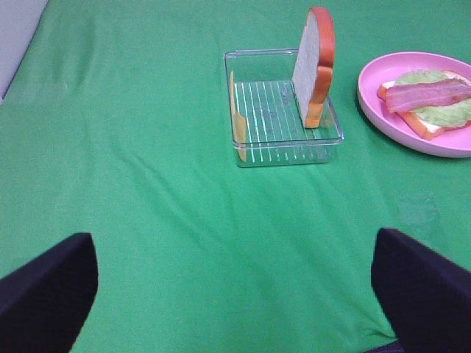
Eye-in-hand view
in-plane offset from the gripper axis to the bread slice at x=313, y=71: right by 10 cm, up by 2 cm
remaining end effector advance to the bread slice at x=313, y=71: 36 cm
